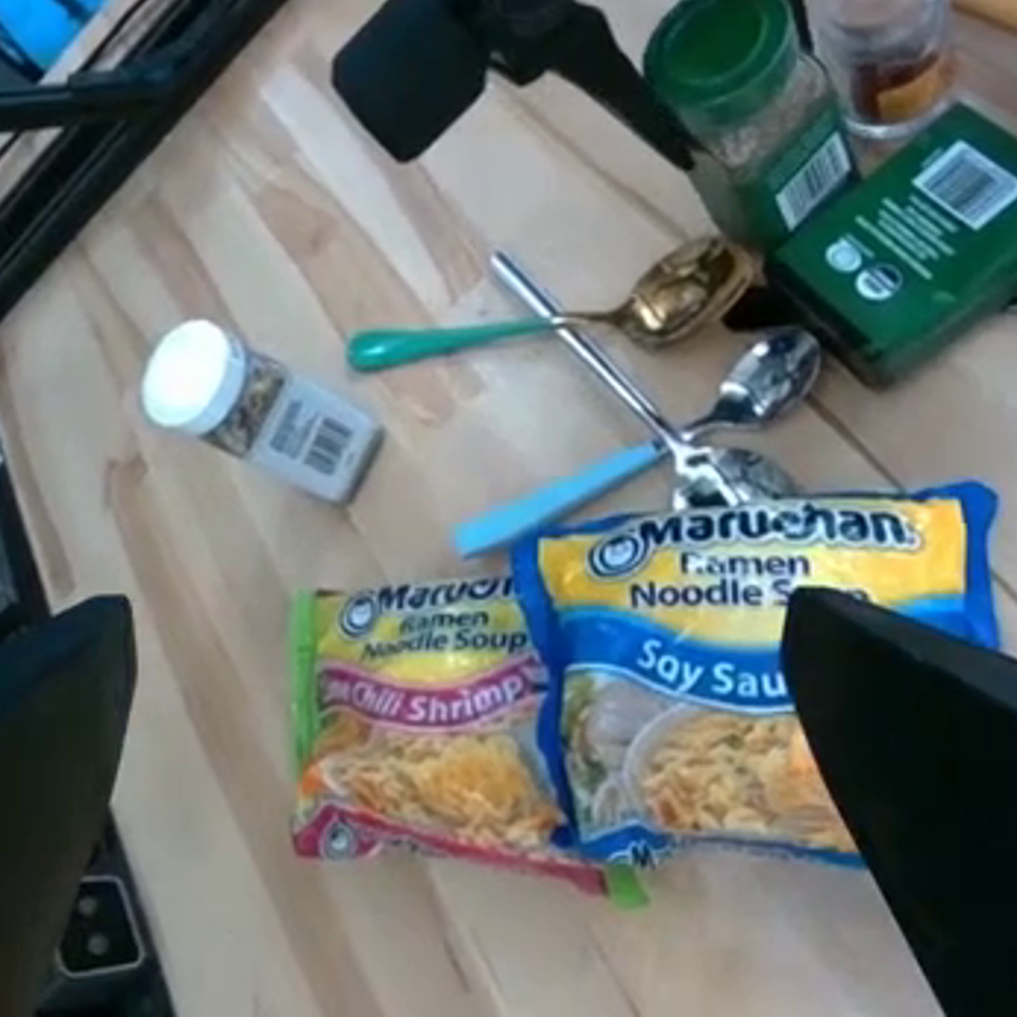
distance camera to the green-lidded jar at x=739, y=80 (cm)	28
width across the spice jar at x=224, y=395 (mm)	41
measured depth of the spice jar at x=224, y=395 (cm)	37
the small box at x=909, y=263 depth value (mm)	309
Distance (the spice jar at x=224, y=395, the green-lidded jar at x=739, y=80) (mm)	206
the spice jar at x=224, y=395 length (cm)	11
